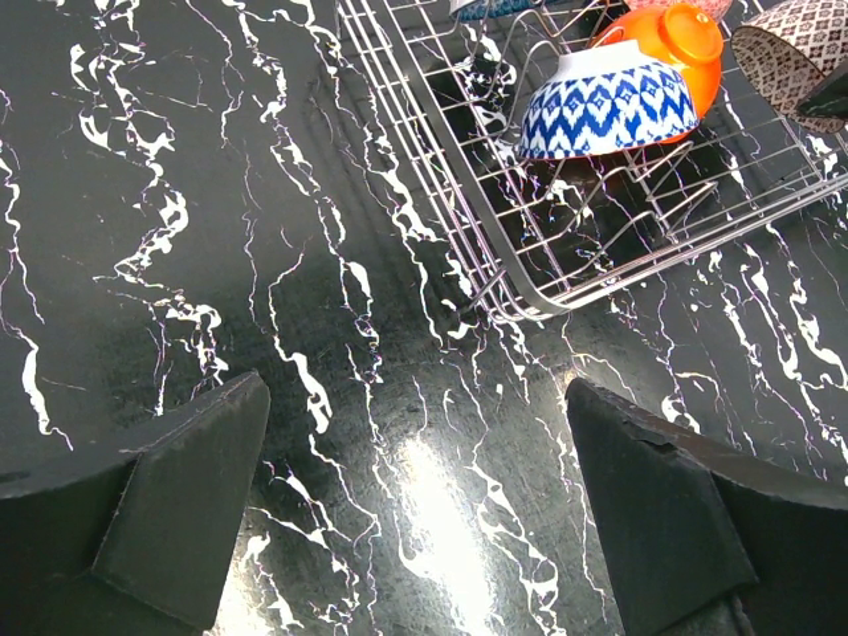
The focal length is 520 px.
(1) fingertips to the blue-white bowl @ (x=614, y=98) under 43 centimeters?
1) No
2) Yes
Solution: 2
(2) How far must the arm move sideways so the gripper is aligned with the dish rack @ (x=549, y=237)?
1) right 10 centimeters
2) left 10 centimeters
Solution: 1
(3) Tool tip moves 50 centimeters along its heading. Still short of the orange bowl @ (x=679, y=33) afterwards?
1) No
2) Yes
Solution: 1
(4) What's the distance from my viewpoint to the dish rack @ (x=549, y=237)?
1) 11 centimeters
2) 77 centimeters
3) 40 centimeters
4) 21 centimeters
Solution: 3
(5) What's the left-right separation from the fingertips to the orange bowl @ (x=679, y=33)?
1) left 18 centimeters
2) right 18 centimeters
Solution: 2
